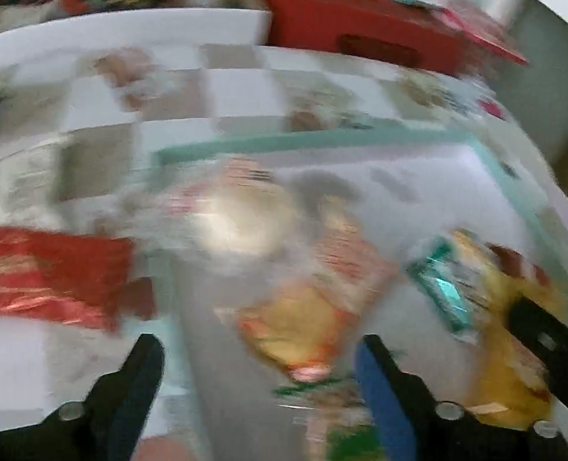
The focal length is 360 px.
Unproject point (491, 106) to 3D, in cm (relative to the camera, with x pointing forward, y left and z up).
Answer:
(43.3, -30.0, 17.9)

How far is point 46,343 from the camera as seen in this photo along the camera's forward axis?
0.501 ft

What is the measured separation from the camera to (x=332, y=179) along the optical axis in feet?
0.86

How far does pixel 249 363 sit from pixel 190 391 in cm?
3.4

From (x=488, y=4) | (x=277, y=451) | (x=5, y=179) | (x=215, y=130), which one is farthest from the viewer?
(x=488, y=4)

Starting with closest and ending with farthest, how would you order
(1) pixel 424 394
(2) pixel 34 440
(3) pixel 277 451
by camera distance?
(2) pixel 34 440 < (1) pixel 424 394 < (3) pixel 277 451

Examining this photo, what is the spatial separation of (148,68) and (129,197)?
0.472ft

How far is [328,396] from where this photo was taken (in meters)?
0.14

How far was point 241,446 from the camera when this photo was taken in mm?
150

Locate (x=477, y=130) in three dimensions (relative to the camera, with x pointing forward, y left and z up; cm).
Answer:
(35.5, -22.0, 11.5)

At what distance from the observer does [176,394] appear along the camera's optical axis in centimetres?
16.0

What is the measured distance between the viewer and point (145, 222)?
21.2 cm

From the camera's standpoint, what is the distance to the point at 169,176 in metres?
0.21

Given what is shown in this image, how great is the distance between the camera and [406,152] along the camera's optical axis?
0.29 meters

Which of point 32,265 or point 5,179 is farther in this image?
point 5,179

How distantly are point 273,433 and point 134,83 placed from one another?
28.4cm

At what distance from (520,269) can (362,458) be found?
17.9cm

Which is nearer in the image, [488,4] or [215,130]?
[215,130]

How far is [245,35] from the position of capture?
0.36 metres

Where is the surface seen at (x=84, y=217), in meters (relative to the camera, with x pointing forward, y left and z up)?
(0.202, 0.125, 0.010)

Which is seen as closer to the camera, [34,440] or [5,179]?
[34,440]

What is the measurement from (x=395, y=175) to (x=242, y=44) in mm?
228

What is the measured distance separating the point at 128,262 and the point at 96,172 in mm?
78
